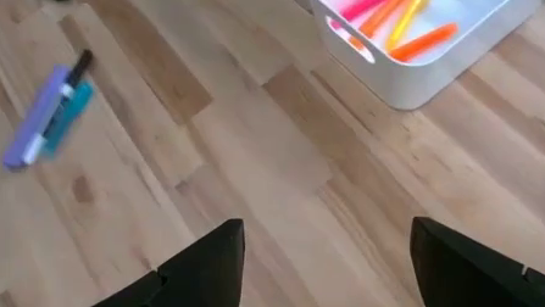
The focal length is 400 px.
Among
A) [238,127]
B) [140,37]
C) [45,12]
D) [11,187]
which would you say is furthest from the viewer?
[45,12]

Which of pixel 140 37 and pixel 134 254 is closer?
pixel 134 254

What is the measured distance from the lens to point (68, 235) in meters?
0.370

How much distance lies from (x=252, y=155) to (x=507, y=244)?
0.218m

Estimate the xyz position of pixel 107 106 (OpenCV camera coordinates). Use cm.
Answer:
(-17.0, -4.8, 42.0)

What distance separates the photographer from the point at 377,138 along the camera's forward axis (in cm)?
33.9

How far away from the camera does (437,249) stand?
0.086m

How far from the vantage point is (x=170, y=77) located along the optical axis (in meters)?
0.417

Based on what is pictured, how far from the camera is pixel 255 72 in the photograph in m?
0.395

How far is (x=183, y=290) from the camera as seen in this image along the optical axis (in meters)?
0.067

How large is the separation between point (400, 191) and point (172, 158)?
20.9cm

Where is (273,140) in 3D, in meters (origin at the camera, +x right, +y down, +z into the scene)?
(0.002, -0.011, 0.361)

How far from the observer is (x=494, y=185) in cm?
30.1

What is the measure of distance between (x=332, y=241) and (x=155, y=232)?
0.511 feet

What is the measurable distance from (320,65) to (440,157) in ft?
0.469

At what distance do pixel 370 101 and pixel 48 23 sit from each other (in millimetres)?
397

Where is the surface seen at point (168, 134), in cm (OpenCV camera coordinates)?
(-10.0, -1.8, 38.9)

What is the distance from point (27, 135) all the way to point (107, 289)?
0.186 metres

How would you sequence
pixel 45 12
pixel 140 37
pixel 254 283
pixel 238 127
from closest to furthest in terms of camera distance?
pixel 254 283 → pixel 238 127 → pixel 140 37 → pixel 45 12

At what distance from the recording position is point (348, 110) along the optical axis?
0.356m

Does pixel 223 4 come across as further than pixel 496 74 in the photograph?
Yes

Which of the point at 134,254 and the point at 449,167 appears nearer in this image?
the point at 449,167

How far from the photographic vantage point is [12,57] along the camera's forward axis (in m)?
0.482
